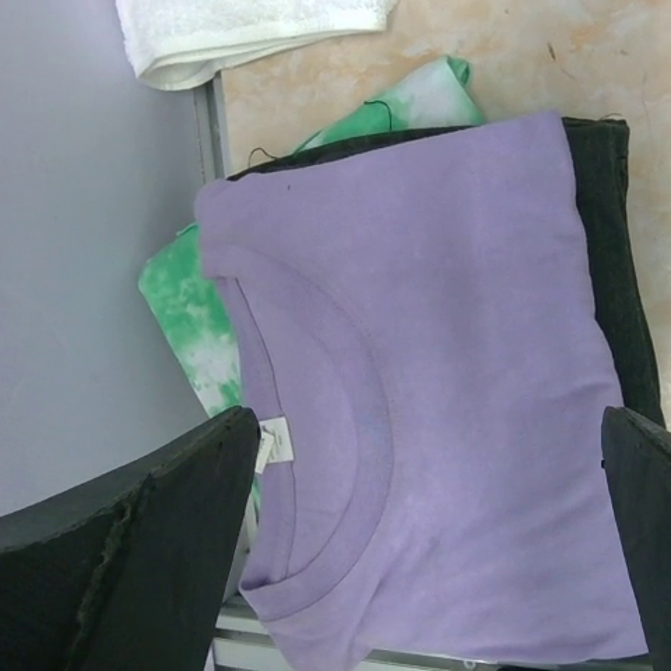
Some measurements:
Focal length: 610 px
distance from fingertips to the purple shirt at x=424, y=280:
14 centimetres
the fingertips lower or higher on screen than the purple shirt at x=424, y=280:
lower
